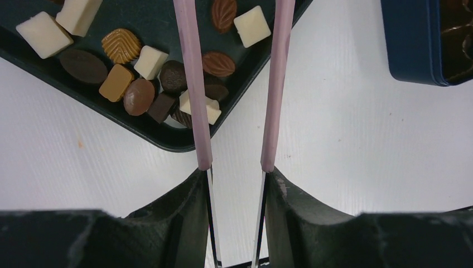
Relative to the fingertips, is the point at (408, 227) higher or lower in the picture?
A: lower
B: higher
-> A
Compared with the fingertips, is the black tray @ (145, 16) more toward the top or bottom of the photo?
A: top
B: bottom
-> A
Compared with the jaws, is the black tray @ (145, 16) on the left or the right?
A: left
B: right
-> A
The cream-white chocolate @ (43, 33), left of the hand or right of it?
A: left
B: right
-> A
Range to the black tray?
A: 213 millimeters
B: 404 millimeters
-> A
